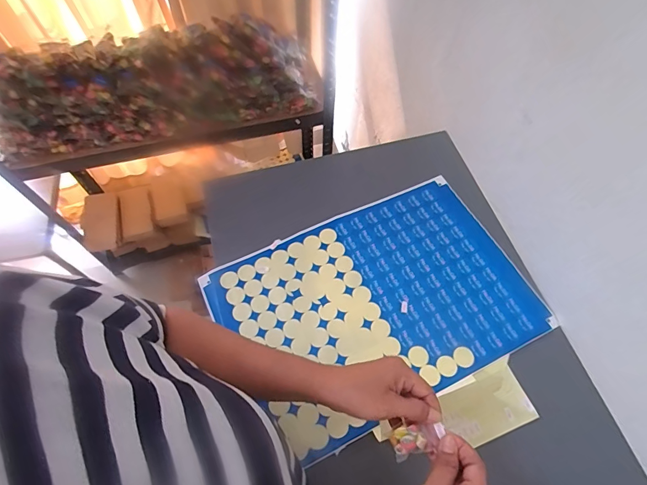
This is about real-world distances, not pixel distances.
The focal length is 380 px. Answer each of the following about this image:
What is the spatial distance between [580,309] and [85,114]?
1.10 meters

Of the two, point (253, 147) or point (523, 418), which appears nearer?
point (523, 418)

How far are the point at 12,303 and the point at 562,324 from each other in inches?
25.43

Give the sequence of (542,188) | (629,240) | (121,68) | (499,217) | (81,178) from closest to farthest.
1. (629,240)
2. (542,188)
3. (499,217)
4. (121,68)
5. (81,178)

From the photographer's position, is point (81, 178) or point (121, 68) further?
point (81, 178)

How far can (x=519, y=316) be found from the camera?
22.99 inches

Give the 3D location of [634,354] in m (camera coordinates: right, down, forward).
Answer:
(0.403, 0.145, 0.496)

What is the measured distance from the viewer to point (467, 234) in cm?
65.5

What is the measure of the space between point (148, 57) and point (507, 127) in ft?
2.77

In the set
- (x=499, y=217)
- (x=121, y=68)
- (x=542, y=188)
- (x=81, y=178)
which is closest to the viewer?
(x=542, y=188)

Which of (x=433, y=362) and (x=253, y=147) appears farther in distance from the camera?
(x=253, y=147)

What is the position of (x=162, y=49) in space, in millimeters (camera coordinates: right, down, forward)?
(-396, -477, 940)

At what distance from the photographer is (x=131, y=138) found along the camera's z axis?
97.8 centimetres

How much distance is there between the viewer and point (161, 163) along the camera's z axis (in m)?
1.45

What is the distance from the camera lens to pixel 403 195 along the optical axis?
2.272 feet

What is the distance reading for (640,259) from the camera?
500 mm

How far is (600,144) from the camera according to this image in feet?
1.67

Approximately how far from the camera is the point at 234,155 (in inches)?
58.50

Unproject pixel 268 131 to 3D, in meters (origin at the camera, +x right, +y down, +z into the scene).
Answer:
(-0.154, -0.311, 1.067)

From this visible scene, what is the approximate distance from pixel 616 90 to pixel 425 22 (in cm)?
40.4

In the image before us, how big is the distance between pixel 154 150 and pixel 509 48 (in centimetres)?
85.4

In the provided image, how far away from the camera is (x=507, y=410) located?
1.714ft

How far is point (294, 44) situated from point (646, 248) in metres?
0.93
